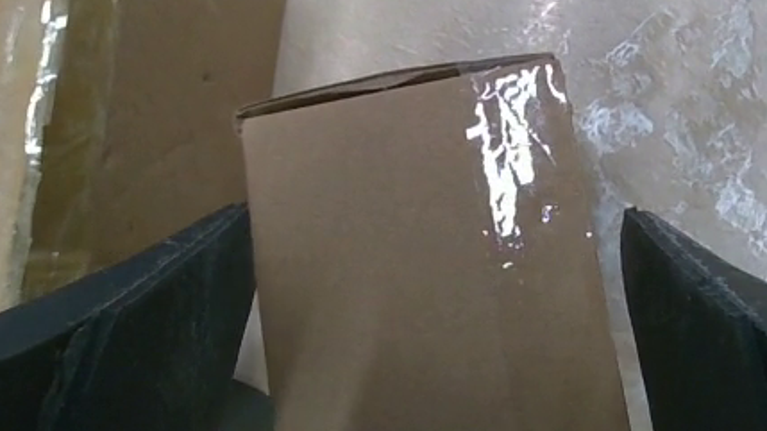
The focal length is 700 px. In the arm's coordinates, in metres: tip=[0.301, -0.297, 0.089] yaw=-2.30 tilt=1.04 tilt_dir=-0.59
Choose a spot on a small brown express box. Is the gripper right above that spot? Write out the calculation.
Small brown express box: pixel (444, 378)
Where the gripper would land: (439, 229)
Error right in the image ≈ 0.009 m
Error up in the image ≈ -0.025 m
Image right, in the arm's axes = (cos(yaw), sin(yaw)) = (cos(-2.30), sin(-2.30)) = (-0.666, -0.746)
Image up, in the arm's axes = (-sin(yaw), cos(yaw)) = (0.746, -0.666)
Move = error right × image right + error up × image up = 0.009 × (-0.666, -0.746) + (-0.025) × (0.746, -0.666) = (-0.025, 0.010) m
Goal = tip + move = (0.301, -0.297) + (-0.025, 0.010) = (0.276, -0.287) m
Length of the move = √((-0.025)² + 0.010²) = 0.027 m
Lined up (within 0.02 m)? 0.027 ≥ 0.02, so no
